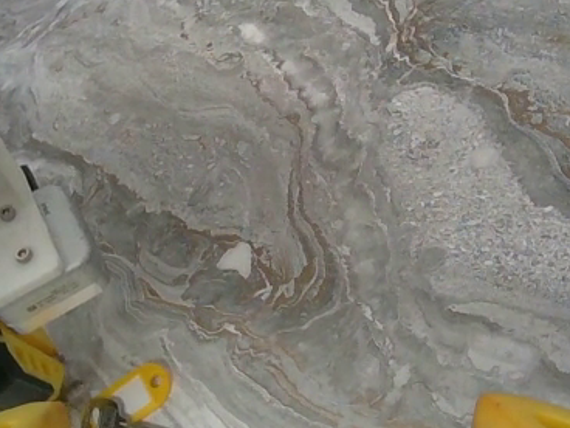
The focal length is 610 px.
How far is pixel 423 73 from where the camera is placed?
319 mm

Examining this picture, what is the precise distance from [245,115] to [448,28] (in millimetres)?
125

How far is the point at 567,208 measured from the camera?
0.244m

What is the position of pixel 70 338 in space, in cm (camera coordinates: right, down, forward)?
(-11.6, 6.7, 32.5)

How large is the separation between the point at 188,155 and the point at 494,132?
17.8 centimetres

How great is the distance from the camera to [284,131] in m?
0.341

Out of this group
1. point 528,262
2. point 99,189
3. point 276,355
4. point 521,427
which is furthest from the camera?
point 99,189

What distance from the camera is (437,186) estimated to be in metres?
0.277

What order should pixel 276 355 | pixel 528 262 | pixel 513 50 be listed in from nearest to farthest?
pixel 528 262, pixel 276 355, pixel 513 50

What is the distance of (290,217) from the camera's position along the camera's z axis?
0.305m

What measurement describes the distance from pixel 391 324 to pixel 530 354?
5.4 centimetres

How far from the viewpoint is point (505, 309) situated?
0.233 meters

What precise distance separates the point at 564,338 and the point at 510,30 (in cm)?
16.6

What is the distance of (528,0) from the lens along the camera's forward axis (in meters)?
0.315

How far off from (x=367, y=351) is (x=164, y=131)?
0.211 m

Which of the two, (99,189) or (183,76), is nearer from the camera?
(99,189)

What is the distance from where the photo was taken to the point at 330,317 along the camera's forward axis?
264mm

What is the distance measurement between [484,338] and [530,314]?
0.019m

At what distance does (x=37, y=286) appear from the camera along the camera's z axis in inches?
7.94

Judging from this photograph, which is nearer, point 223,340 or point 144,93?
point 223,340

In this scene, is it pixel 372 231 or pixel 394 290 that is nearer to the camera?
pixel 394 290

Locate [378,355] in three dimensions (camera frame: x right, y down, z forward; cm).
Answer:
(3.7, 5.7, 24.5)

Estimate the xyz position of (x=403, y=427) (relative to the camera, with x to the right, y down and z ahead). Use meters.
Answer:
(0.044, 0.079, 0.226)
